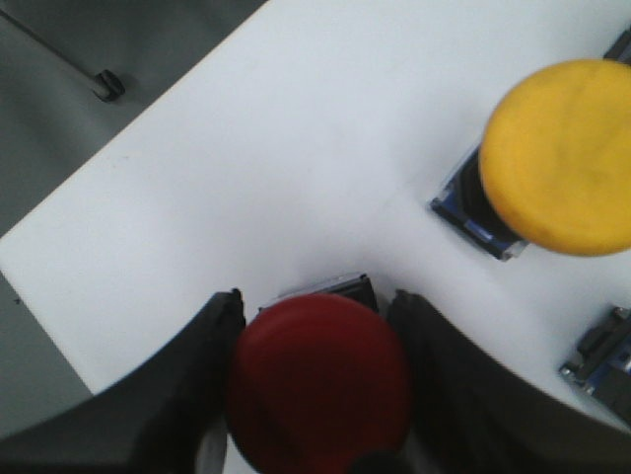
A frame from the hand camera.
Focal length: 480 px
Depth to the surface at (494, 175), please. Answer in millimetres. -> 94 millimetres
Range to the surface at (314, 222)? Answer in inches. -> 6.7 inches
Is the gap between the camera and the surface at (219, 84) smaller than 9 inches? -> Yes
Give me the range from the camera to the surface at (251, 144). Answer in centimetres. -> 17.4 centimetres
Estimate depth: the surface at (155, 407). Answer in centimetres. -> 6.9 centimetres
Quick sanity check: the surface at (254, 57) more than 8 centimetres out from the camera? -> Yes
